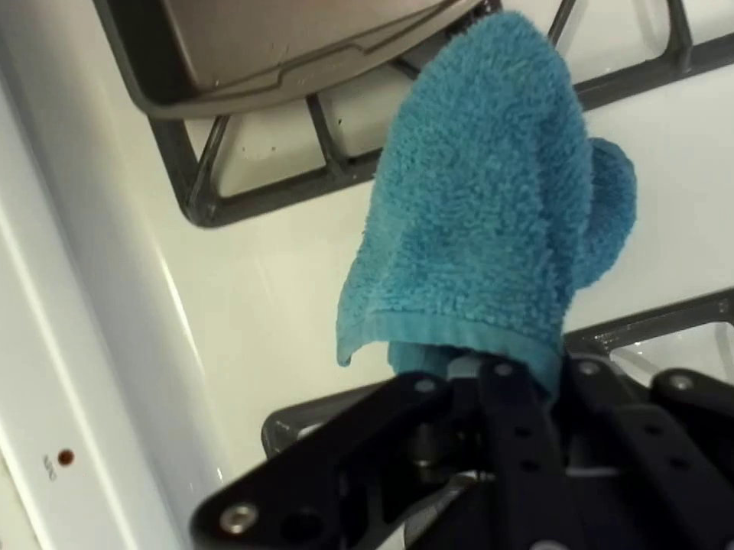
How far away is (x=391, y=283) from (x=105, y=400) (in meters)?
0.232

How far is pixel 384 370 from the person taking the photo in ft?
1.353

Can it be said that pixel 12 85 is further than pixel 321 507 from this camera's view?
Yes

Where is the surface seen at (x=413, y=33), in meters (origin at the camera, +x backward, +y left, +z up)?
(-0.301, -0.025, 0.130)

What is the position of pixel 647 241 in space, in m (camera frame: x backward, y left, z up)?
(-0.355, -0.185, 0.022)

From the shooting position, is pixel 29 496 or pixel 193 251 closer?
pixel 29 496

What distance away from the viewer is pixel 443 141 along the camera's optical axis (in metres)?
0.142

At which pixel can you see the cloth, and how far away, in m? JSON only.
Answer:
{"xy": [485, 198], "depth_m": 0.136}

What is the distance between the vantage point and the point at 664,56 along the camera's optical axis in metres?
0.344

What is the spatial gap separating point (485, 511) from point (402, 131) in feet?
0.324

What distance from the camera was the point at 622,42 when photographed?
35.2 cm

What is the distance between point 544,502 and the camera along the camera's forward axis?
0.076 meters

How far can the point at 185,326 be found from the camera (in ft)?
1.403

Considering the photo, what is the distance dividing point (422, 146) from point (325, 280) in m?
0.270

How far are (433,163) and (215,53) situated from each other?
27.8 centimetres

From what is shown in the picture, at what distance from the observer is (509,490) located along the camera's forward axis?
0.263ft

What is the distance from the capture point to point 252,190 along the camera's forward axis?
409 millimetres

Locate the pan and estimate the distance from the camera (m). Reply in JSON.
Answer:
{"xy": [290, 46], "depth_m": 0.361}
